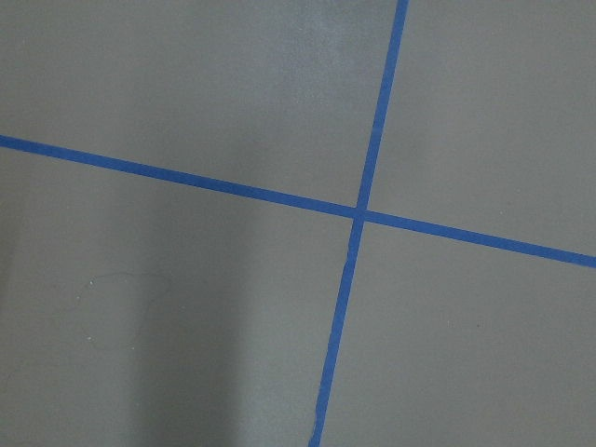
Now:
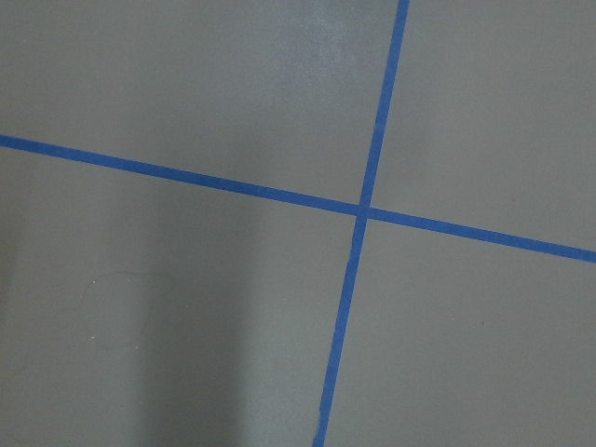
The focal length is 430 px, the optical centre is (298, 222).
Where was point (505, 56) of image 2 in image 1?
[501, 61]
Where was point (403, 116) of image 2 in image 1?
[400, 120]
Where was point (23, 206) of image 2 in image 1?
[20, 206]
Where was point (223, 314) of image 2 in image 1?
[220, 315]
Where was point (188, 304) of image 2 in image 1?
[185, 306]
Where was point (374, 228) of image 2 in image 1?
[371, 231]
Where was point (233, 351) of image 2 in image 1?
[229, 352]
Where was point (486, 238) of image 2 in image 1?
[482, 242]
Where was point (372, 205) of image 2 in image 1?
[369, 208]
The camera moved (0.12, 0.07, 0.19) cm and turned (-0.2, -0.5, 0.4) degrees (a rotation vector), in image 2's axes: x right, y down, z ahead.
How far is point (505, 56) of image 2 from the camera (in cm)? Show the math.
Match in image 1: (501, 61)
Lens distortion: small
Corrected for the turn = (501, 61) rotated by (0.2, 0.5, -0.4) degrees = (505, 57)
Shift in y = 57 - 56 = 1 px, too small to triangulate
Depth by eye ≈ 39.9 cm
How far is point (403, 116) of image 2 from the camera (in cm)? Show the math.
Match in image 1: (400, 120)
Lens distortion: small
Corrected for the turn = (400, 120) rotated by (0.2, 0.5, -0.4) degrees = (403, 117)
Shift in y = 117 - 116 = 1 px, too small to triangulate
Depth by eye ≈ 39.4 cm
